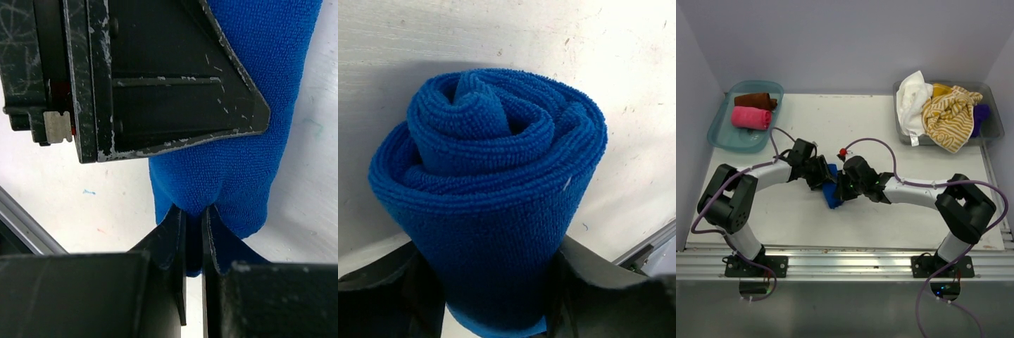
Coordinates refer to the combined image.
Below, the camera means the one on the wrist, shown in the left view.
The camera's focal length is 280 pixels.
L/R of the blue towel located at (280, 84) w.r.t. gripper = Right.
